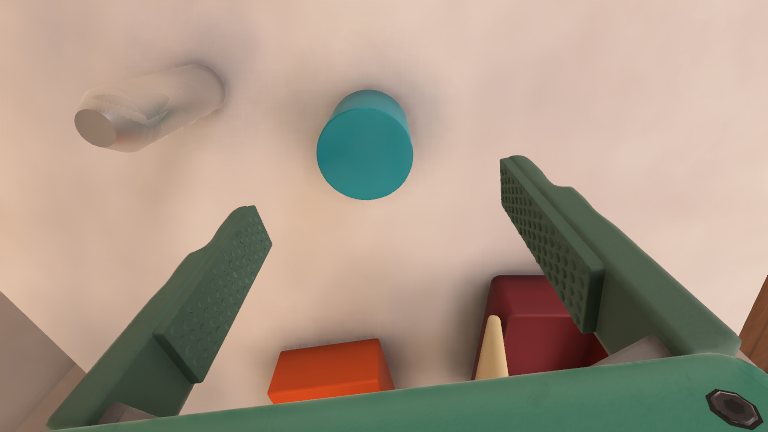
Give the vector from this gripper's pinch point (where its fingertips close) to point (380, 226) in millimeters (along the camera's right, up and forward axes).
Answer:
(0, -14, 137)

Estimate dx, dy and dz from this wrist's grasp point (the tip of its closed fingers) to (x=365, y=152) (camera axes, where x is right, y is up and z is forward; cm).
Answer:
(-0.8, 3.2, 4.6)

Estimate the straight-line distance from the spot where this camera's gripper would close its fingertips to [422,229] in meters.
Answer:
0.14

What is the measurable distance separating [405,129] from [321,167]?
0.175 ft

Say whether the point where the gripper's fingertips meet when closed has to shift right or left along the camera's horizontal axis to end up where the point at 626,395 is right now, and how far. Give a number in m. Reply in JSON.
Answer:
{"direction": "right", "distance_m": 0.031}

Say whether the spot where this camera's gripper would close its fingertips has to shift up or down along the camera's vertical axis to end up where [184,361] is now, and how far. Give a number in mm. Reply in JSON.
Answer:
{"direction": "down", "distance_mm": 45}

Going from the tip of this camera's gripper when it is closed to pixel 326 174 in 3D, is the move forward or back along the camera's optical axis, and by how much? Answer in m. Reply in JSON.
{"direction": "forward", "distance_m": 0.054}

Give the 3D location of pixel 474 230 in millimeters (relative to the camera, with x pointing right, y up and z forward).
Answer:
(76, -12, 284)

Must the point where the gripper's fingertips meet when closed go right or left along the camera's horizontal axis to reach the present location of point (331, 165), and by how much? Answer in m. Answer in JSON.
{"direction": "left", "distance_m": 0.028}

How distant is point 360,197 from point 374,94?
67mm

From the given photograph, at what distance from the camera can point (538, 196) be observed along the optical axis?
0.344 feet

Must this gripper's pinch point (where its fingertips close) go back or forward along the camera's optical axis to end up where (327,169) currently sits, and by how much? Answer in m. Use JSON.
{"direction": "forward", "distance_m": 0.052}

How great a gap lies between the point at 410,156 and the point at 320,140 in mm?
52

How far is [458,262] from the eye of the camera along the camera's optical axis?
0.30 metres

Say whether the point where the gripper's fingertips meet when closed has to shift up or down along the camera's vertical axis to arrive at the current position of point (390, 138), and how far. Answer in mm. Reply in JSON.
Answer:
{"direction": "up", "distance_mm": 39}

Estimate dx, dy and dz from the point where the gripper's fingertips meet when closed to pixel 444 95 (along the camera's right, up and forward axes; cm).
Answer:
(4.4, 7.7, 8.3)

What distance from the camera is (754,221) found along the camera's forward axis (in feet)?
0.91

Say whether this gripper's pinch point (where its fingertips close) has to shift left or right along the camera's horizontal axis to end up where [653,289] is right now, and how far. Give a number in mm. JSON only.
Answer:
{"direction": "right", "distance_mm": 55}

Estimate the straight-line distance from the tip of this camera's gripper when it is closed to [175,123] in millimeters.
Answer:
120

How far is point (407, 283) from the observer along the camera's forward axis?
31.5cm
